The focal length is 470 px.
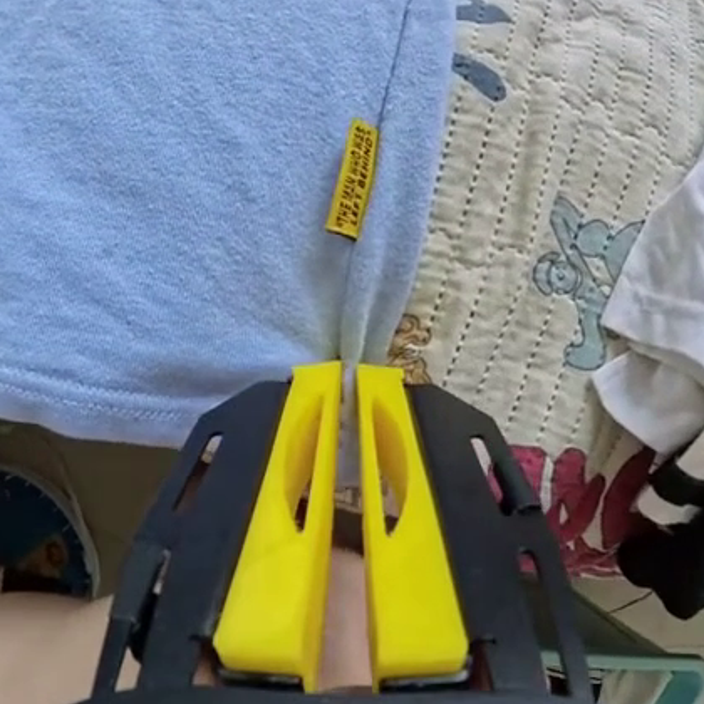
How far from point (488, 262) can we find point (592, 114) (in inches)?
3.55

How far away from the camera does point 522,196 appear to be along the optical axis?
0.614ft

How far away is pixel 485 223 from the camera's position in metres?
0.187

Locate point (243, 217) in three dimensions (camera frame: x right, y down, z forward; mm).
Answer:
(-38, -48, 162)

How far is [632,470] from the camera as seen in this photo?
205 millimetres

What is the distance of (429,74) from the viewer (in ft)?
0.554

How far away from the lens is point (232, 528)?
7.5 centimetres

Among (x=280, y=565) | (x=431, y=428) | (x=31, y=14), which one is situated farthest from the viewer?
(x=31, y=14)

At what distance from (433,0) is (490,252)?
0.110 metres

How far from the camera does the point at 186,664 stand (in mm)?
54

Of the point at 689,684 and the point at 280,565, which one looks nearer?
the point at 280,565

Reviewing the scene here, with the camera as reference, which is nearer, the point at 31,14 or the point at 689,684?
the point at 31,14

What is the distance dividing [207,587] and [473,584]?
4.1cm

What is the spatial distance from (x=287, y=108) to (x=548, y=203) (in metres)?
0.113

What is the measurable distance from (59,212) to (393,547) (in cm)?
15.9

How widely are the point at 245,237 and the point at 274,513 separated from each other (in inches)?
4.39

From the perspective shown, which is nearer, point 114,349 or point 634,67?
point 114,349

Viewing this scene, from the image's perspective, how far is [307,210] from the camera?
0.548 feet

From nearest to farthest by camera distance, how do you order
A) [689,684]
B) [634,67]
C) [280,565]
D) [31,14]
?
[280,565]
[31,14]
[634,67]
[689,684]

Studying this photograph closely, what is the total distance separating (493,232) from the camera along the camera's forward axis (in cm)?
18.8

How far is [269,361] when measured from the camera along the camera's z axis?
16.7cm

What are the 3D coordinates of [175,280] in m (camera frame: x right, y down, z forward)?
(-0.062, -0.025, 0.158)

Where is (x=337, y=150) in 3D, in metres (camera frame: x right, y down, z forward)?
(-0.005, -0.074, 0.167)
